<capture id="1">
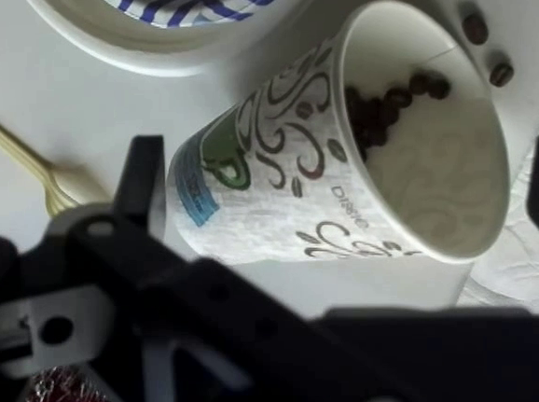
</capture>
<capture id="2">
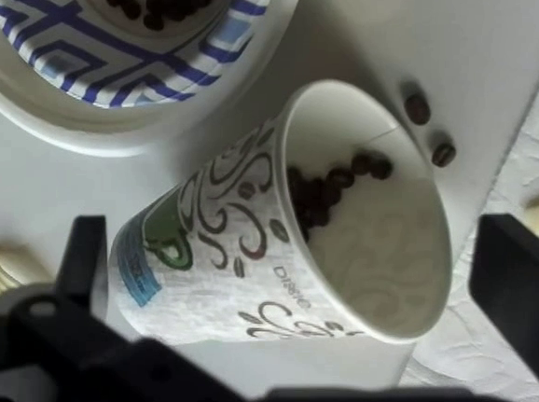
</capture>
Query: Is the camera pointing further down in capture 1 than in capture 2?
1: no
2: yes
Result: 2
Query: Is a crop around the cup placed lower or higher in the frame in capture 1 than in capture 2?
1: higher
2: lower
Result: 1
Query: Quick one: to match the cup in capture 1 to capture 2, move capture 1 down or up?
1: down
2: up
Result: 1
